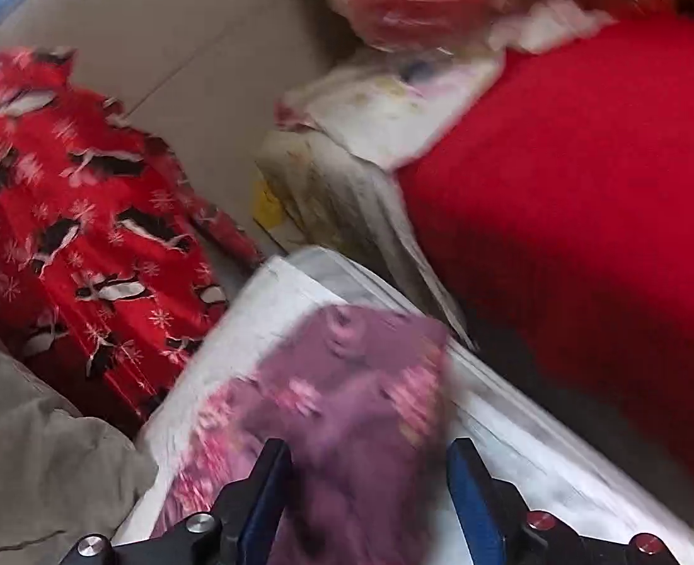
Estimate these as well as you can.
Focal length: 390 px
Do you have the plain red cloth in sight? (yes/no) Yes
